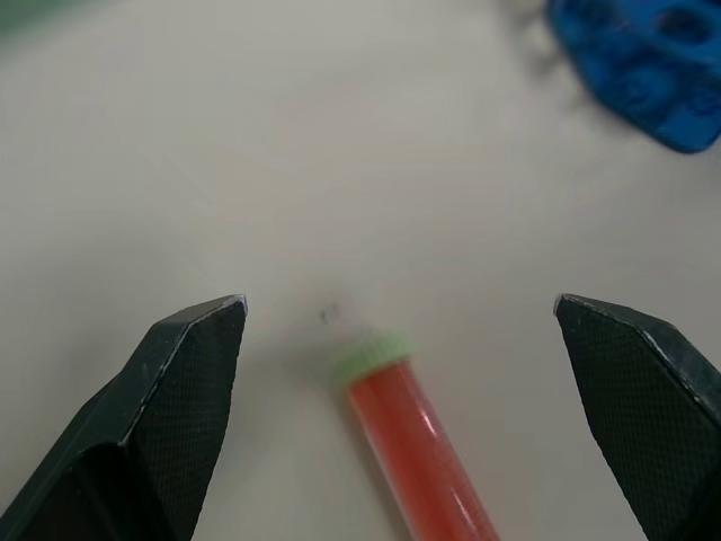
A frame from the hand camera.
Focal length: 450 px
For this photo, is the spot at (596, 121) or the spot at (69, 427) closer to the camera?
[A] the spot at (596, 121)
[B] the spot at (69, 427)
B
I want to know how far the spot at (179, 348) is from the spot at (701, 463).
[A] 145 mm
[B] 77 mm
B
What distance is the spot at (179, 348) from the camera at?
[A] 227 mm
[B] 102 mm
[C] 152 mm
[D] 68 mm
D
What's the z-distance of the spot at (701, 463) from the camera?
[A] 31 mm
[B] 61 mm
B
Tell me if the spot at (26, 493) is beyond 100 mm from the camera.
[A] Yes
[B] No
B
Estimate the distance between the camera and the spot at (220, 361).
[A] 176 mm
[B] 84 mm
B
